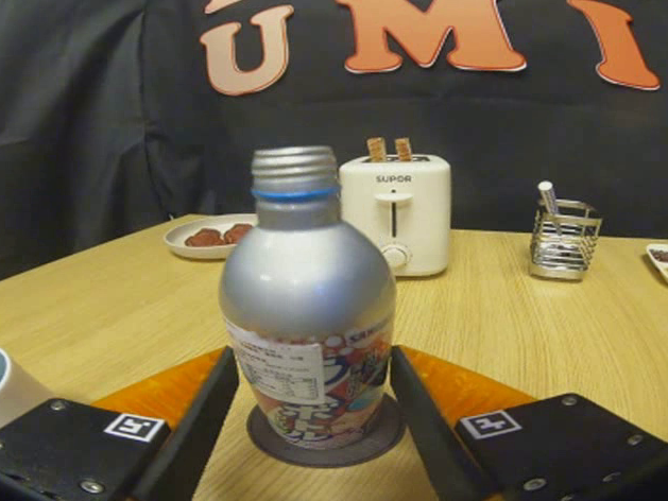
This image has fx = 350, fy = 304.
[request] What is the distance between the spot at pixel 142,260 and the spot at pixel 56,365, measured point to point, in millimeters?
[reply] ~342 millimeters
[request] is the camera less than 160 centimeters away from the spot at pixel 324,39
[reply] Yes
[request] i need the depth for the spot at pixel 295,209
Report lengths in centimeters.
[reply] ~10.8 centimeters
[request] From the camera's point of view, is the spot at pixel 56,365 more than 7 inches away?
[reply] Yes
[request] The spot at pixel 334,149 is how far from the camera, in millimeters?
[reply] ~763 millimeters
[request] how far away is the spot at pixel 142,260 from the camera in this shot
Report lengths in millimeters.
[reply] ~549 millimeters
